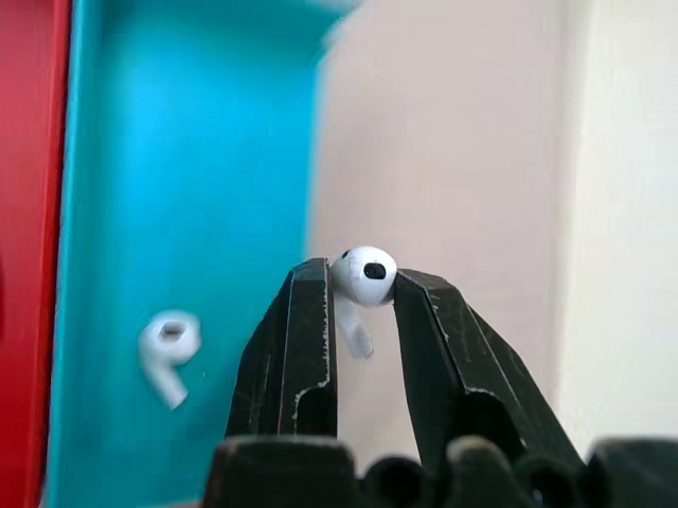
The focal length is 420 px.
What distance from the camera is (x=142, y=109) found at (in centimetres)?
12.0

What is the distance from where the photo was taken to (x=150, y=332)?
114mm

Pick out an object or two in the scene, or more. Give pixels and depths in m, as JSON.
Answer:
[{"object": "earbud", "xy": [362, 273], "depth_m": 0.099}]

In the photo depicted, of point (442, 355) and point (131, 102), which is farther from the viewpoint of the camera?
point (131, 102)

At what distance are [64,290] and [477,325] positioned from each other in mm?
96

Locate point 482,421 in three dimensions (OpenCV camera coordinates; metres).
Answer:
(0.022, 0.025, 0.062)

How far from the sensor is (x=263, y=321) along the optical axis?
73 mm

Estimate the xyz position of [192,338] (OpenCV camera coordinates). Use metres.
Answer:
(-0.040, 0.024, 0.119)

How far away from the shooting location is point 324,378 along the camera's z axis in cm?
6.0

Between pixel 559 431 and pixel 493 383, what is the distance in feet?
0.035

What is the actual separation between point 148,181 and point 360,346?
0.077 meters

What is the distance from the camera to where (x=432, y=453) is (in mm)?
68

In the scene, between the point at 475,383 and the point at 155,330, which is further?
the point at 155,330

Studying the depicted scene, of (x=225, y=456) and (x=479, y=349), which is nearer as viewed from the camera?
(x=225, y=456)

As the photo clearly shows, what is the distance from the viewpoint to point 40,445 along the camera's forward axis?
10.2 centimetres

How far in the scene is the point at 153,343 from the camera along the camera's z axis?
0.113 metres

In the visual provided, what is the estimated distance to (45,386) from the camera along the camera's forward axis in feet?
0.337

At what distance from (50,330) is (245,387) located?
0.234 feet
